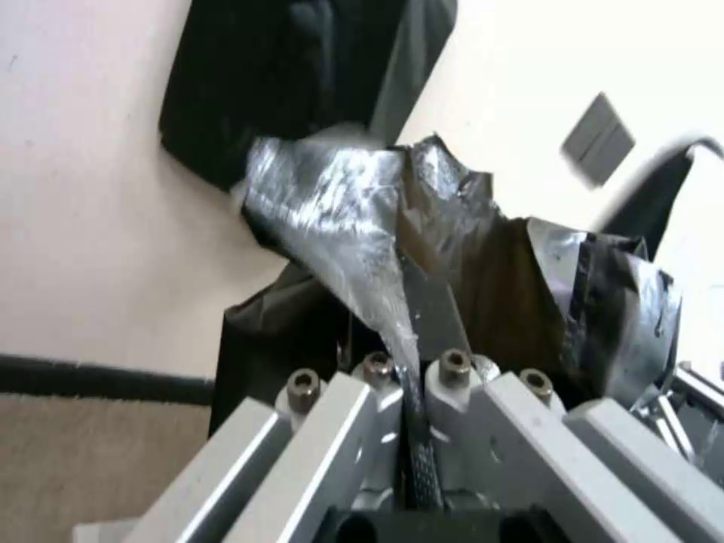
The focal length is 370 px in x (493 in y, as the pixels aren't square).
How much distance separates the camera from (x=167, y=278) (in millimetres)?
535

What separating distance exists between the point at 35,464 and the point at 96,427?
7.5cm

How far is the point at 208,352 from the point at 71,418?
0.670ft

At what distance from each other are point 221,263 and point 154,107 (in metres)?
0.191

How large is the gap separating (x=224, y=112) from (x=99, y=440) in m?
0.433

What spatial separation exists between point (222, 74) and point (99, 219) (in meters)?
0.216

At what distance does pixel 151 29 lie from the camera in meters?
0.380

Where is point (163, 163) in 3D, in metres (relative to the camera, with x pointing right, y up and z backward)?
(-0.246, 0.104, -0.451)

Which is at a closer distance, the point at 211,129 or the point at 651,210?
the point at 211,129

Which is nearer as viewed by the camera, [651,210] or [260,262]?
[260,262]

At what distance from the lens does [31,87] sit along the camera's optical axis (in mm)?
368

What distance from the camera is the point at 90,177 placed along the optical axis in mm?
429

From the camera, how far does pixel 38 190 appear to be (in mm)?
417

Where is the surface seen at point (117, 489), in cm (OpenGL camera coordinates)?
(-36.2, -23.7, -53.8)

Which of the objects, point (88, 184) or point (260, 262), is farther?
point (260, 262)

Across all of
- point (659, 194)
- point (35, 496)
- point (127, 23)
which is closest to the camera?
point (127, 23)

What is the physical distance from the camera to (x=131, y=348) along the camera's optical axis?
577mm

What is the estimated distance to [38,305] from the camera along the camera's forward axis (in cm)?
48.7

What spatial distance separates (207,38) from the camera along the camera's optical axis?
391mm

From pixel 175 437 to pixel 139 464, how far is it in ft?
0.207

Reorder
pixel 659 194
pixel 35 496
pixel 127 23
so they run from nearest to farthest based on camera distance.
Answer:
pixel 127 23, pixel 35 496, pixel 659 194

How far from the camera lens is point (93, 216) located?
454mm

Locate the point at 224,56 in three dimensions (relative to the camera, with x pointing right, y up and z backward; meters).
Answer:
(-0.150, 0.180, -0.399)
